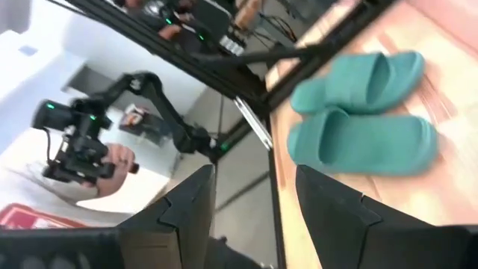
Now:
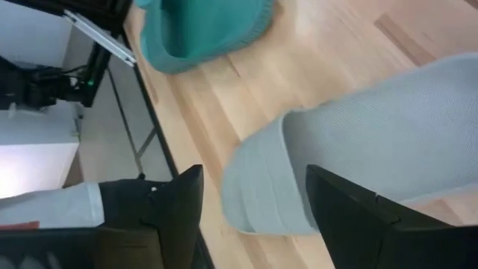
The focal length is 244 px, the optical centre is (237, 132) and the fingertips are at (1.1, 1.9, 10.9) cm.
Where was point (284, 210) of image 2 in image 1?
out of view
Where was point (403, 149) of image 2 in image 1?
out of view
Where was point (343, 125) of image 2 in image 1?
out of view
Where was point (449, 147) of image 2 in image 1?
out of view
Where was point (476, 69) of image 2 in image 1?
out of view
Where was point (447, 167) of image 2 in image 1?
out of view
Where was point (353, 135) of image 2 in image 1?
out of view
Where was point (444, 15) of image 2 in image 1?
out of view
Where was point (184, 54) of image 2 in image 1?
[329, 161]
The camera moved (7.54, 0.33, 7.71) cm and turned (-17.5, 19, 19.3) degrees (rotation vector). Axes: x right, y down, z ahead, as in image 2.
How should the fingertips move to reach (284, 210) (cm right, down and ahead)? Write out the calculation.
In image 1: out of view, so can't triangulate
Estimated depth ≈ 18.4 cm
Right of the camera = (x - centre x) · depth / focal length = (284 - 237) · 18.4 / 244 = 3.5 cm
Down from the camera = (y - centre y) · depth / focal length = (210 - 132) · 18.4 / 244 = 5.9 cm
Offset = (right, down, depth) - fingertips = (3.5, 5.9, 18.4) - (1.1, 1.9, 10.9) = (2.4, 4.0, 7.5) cm
Between the fingers? no
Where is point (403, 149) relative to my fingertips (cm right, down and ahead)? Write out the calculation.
In image 1: out of view, so can't triangulate
Estimated depth ≈ 16.8 cm
Right of the camera ≈ 11.6 cm
Down from the camera ≈ 1.2 cm
Offset = (right, down, depth) - fingertips = (11.6, 1.2, 16.8) - (1.1, 1.9, 10.9) = (10.5, -0.7, 5.9) cm
Between the fingers? no
